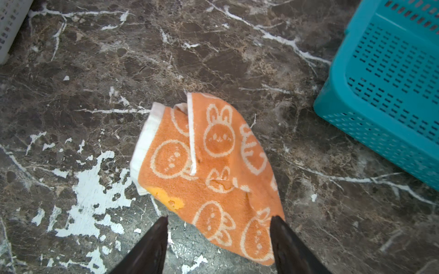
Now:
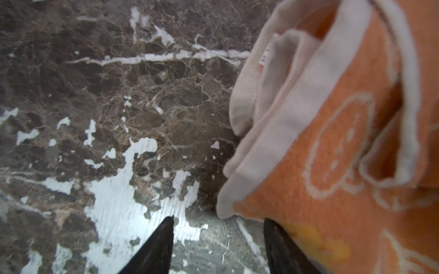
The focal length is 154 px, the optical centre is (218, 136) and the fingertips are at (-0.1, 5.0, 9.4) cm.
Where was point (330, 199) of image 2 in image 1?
[172, 179]
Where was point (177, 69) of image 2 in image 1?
[129, 117]
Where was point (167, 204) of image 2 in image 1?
[116, 186]
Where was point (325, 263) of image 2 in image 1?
[173, 210]
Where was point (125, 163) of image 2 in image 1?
[96, 163]
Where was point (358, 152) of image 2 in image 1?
[187, 161]
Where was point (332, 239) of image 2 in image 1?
[174, 197]
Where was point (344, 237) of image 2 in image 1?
[181, 197]
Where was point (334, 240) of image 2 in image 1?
[175, 197]
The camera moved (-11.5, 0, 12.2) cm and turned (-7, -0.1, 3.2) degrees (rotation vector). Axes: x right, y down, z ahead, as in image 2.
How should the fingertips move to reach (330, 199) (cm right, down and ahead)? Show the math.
In image 1: (172, 179)
Lens distortion: small
With the camera's turn undone = (172, 179) rotated by (7, 0.1, -3.2) degrees = (175, 162)
Shift in x = 175 - 330 = -155 px
Pixels from centre = 175 - 218 = -43 px
Depth = (focal length · move right - pixels from centre · move ahead) / shift = (154 · (-11.5) - (-43) · 12.2) / (-155) = (-1771 - (-524.6)) / (-155) = -1246.4 / (-155) = 8.0 cm
Right of the camera ≈ 5.9 cm
Down from the camera ≈ 3.0 cm
From the fingertips = (right, down, depth) - fingertips = (5.9, 3.0, 8.0) - (-0.1, 5.0, 9.4) = (6.0, -2.0, -1.4) cm
Between the fingers? no
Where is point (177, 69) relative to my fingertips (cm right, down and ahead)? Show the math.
In image 1: (129, 117)
Lens distortion: small
With the camera's turn undone = (129, 117) rotated by (7, 0.1, -3.2) degrees = (126, 103)
Shift in x = 126 - 177 = -51 px
Pixels from centre = 126 - 218 = -92 px
Depth = (focal length · move right - pixels from centre · move ahead) / shift = (154 · (-11.5) - (-92) · 12.2) / (-51) = (-1771 - (-1122.4)) / (-51) = -648.6 / (-51) = 12.7 cm
Right of the camera ≈ -3.4 cm
Down from the camera ≈ -5.2 cm
From the fingertips = (right, down, depth) - fingertips = (-3.4, -5.2, 12.7) - (-0.1, 5.0, 9.4) = (-3.3, -10.2, 3.3) cm
Between the fingers? no
